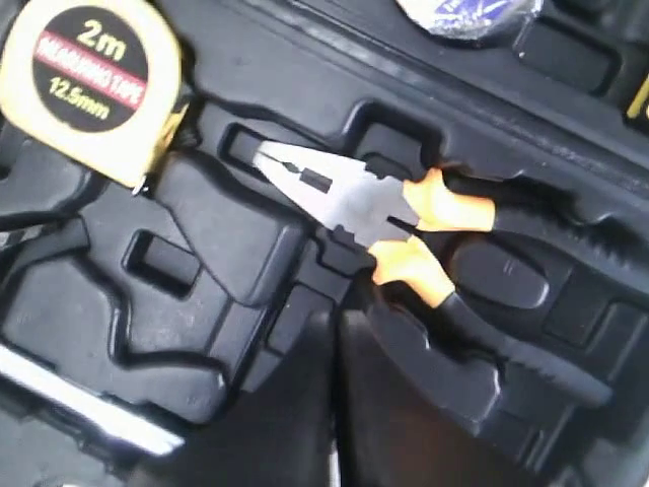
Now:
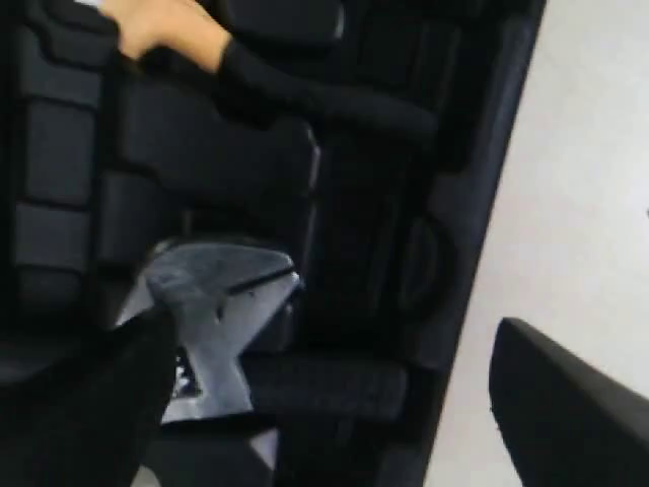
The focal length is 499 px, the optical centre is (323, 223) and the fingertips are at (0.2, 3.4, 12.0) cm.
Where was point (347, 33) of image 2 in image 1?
[545, 303]
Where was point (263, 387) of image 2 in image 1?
out of view
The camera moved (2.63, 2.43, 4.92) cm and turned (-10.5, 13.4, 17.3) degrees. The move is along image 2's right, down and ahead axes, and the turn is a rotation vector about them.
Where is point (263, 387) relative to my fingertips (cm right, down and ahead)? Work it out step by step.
Same point in image 1: out of view, so can't triangulate
Depth ~ 15.3 cm
Right of the camera = (x - centre x) * depth / focal length = (263 - 323) * 15.3 / 499 = -1.8 cm
Down from the camera = (y - centre y) * depth / focal length = (387 - 223) * 15.3 / 499 = 5.0 cm
From the fingertips = (right, down, depth) - fingertips = (-1.8, 5.0, 15.3) - (0.2, 3.4, 12.0) = (-2.0, 1.6, 3.3) cm
Between the fingers? no
